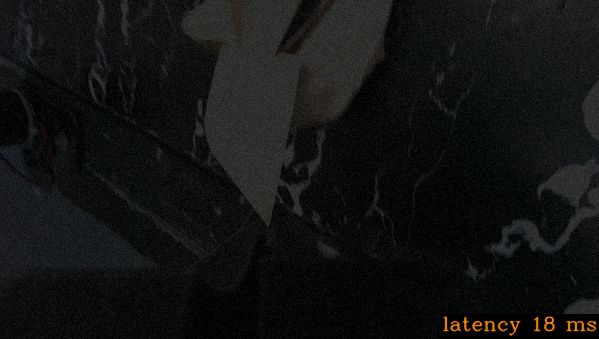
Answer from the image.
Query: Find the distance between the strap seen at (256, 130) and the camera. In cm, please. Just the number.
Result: 12.8
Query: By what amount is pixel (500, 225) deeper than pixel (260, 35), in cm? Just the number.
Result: 3.4
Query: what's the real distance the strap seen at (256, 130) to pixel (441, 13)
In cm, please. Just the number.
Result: 10.1
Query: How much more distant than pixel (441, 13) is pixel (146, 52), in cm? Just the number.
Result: 10.7
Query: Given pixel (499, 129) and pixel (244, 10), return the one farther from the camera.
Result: pixel (499, 129)
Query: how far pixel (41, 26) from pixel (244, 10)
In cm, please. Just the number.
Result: 32.8
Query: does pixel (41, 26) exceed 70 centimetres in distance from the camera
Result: no
